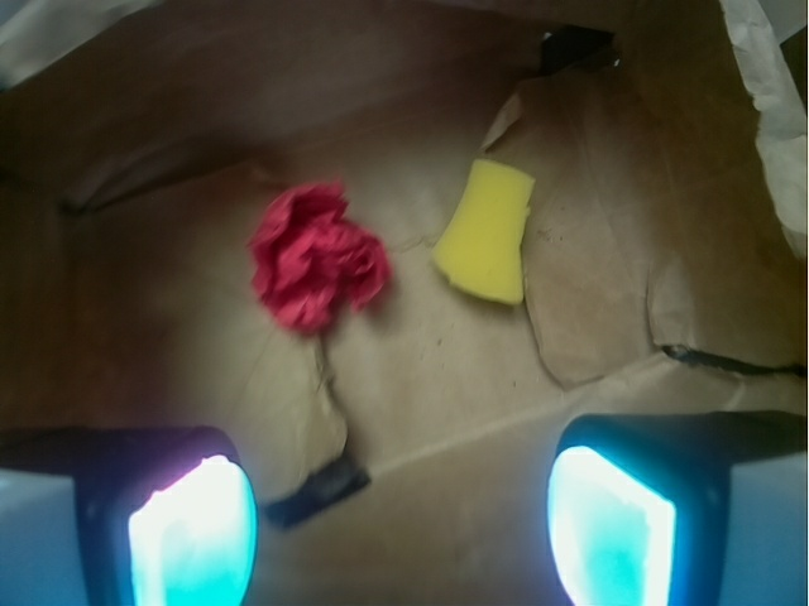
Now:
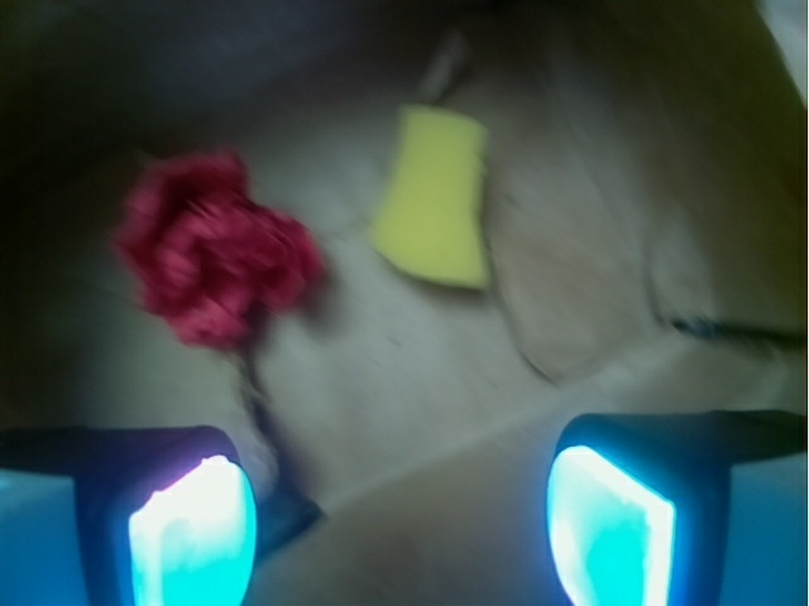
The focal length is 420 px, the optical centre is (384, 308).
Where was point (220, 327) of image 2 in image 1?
[309, 316]
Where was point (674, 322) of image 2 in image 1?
[663, 346]
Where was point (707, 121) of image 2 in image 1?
[706, 193]
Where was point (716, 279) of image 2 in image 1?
[699, 316]
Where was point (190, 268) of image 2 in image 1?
[298, 268]
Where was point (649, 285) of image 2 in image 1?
[646, 315]
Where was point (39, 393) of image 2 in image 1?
[136, 356]
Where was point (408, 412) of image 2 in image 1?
[444, 398]
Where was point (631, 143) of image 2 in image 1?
[644, 199]
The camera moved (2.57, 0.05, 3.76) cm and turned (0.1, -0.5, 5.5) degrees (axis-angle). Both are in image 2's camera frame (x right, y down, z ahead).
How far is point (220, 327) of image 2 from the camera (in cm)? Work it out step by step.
Same point in image 1: (309, 316)
Lens distortion: small
Without the rotation = (309, 316) rotated by (-0.1, 0.5, -5.5) degrees = (314, 324)
Shift in x = 314 − 220 = 94 px
Pixels from centre = 314 − 384 = -70 px
Depth = (focal length × move right − pixels from centre × move ahead) ÷ shift = (420 × 2.57 − (-70) × 3.76) ÷ 94 = (1079.4 − (-263.2)) ÷ 94 = 1342.6 ÷ 94 = 14.3 cm
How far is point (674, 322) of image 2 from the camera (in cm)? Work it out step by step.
Same point in image 1: (663, 346)
Lens distortion: too large to triangulate
Estimated depth ≈ 14.8 cm
